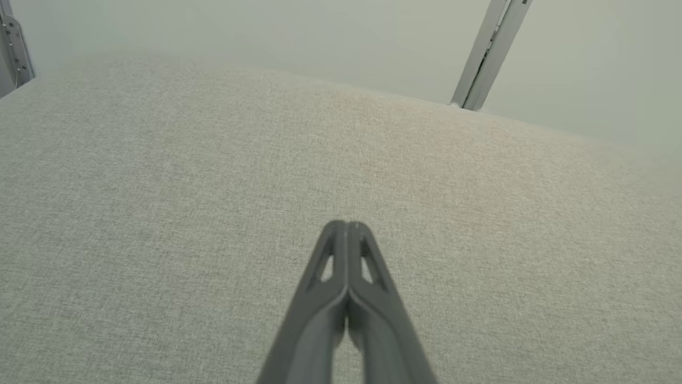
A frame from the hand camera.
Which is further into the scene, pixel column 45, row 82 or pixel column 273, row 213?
Pixel column 45, row 82 is further away.
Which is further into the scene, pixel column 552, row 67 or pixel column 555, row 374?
Pixel column 552, row 67 is further away.
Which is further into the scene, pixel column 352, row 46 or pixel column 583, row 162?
Pixel column 352, row 46 is further away.
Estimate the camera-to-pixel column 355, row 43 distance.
Its depth is about 82.5 centimeters.
